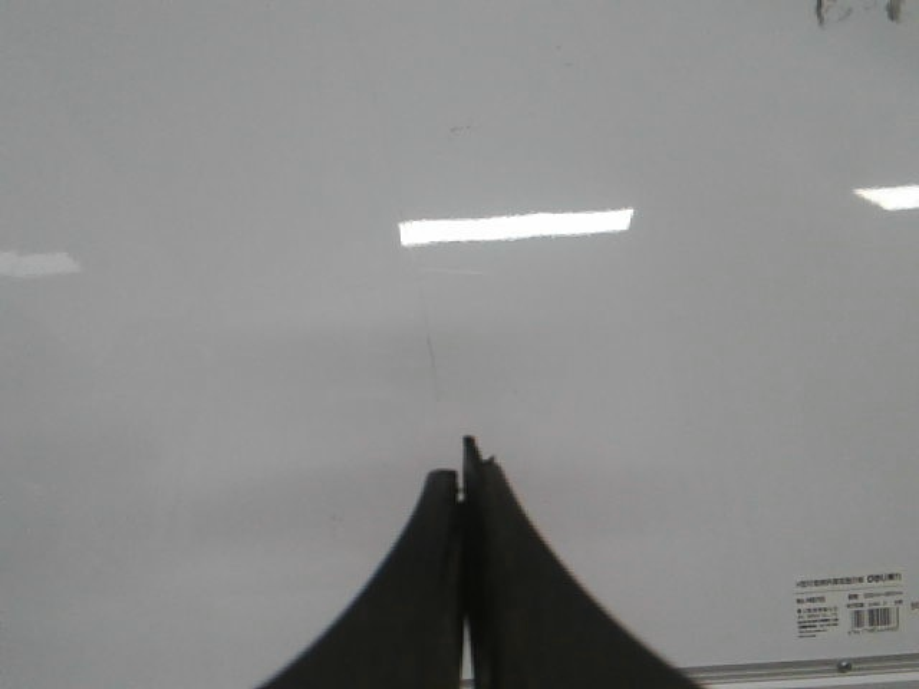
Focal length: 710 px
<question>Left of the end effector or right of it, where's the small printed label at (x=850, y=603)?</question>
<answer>right</answer>
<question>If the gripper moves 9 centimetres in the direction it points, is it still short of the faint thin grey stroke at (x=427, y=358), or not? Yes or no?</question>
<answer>Yes</answer>
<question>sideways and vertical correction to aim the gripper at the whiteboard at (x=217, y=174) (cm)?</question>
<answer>left 10.8 and up 2.5</answer>
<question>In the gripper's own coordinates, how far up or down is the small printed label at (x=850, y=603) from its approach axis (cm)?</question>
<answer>down 16.2</answer>
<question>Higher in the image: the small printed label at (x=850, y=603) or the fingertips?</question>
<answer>The fingertips</answer>
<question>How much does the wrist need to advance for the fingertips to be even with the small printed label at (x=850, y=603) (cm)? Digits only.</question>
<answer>16.5</answer>
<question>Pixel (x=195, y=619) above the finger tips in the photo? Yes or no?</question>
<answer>No</answer>
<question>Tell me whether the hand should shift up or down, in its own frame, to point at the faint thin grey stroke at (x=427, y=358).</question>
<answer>down</answer>
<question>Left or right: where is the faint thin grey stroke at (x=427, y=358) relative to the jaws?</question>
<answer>left</answer>
